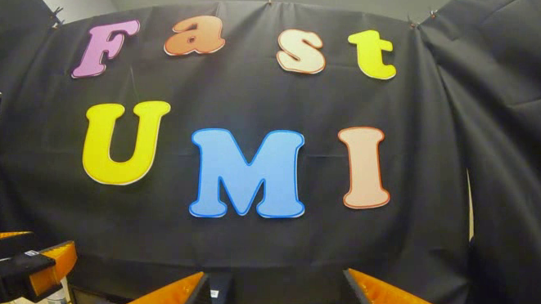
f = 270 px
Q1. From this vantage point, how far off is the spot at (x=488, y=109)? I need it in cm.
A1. That's 66.1 centimeters.

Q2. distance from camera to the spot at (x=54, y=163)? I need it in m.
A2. Somewhere near 0.713 meters.

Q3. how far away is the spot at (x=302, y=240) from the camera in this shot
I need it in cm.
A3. That's 70.3 centimeters.

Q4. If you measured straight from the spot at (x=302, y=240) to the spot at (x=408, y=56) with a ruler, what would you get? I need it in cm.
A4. Best guess: 90.2 centimeters.

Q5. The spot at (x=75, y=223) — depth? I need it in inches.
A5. Looks like 26.6 inches.

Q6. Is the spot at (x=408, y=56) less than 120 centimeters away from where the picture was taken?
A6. Yep

